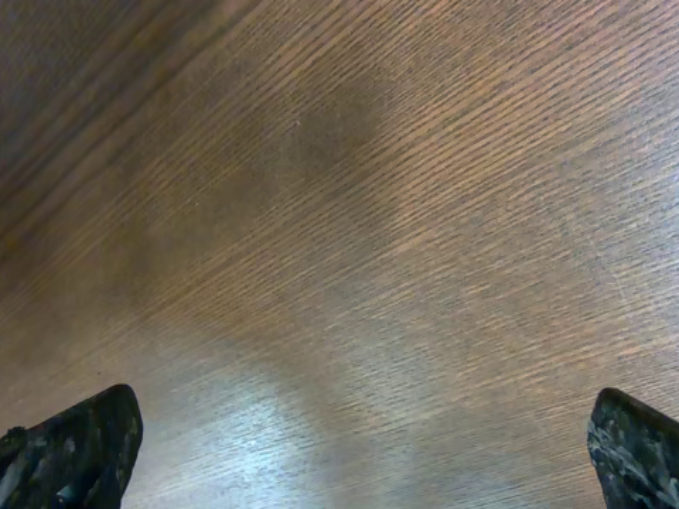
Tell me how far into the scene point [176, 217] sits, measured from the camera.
21.5 centimeters.
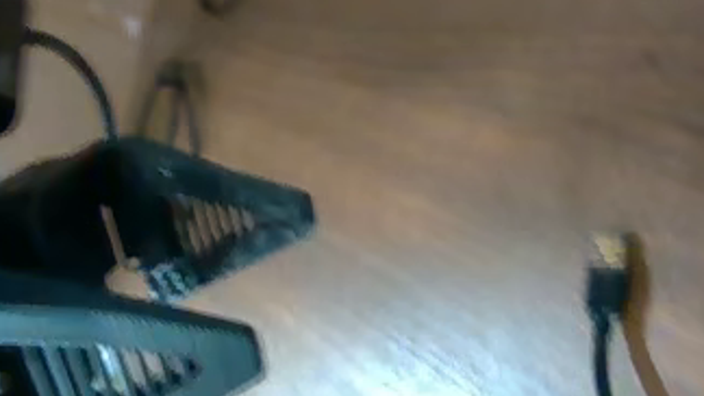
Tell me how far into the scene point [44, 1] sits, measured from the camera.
85.3 centimeters.
